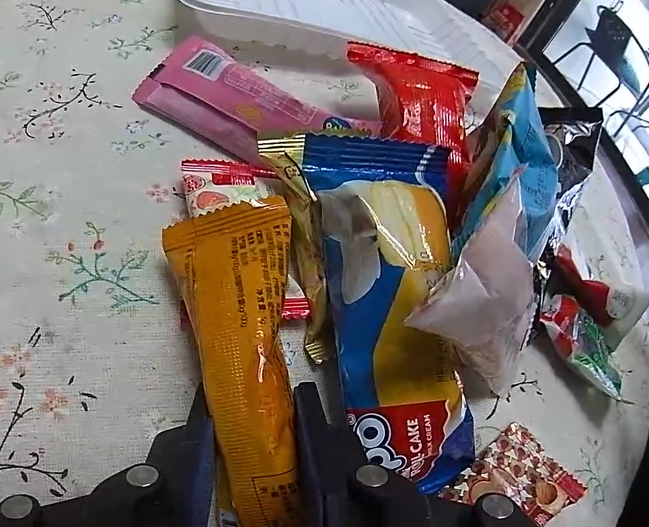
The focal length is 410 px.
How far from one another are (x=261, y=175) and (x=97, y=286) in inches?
3.23

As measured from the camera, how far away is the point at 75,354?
0.12 metres

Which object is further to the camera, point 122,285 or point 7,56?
point 7,56

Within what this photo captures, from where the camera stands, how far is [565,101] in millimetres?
2285

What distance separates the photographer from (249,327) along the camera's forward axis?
0.10m

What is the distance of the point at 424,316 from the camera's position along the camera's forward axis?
94 millimetres

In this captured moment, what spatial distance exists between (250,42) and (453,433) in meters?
0.25

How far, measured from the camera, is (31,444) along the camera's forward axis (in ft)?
0.31

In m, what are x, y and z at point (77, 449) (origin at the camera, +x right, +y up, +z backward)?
(-0.073, -0.056, -0.100)

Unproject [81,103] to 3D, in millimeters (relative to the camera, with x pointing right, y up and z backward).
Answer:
(-118, 83, -171)

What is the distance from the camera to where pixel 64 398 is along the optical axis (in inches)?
4.17

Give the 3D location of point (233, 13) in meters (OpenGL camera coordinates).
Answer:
(-0.046, 0.144, -0.202)

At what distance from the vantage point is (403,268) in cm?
12.9

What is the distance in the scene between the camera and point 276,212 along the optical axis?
0.11 meters

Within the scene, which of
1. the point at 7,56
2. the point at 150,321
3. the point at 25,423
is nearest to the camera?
the point at 25,423

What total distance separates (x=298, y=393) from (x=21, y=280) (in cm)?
10.5

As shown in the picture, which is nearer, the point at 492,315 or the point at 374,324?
the point at 492,315

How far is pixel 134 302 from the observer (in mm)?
133

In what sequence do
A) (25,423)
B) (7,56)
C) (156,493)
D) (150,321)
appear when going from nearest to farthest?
(156,493) < (25,423) < (150,321) < (7,56)

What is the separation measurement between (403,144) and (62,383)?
149 millimetres

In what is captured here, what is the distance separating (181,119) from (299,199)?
79mm

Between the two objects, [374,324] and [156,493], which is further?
[374,324]

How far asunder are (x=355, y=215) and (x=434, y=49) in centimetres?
31.1
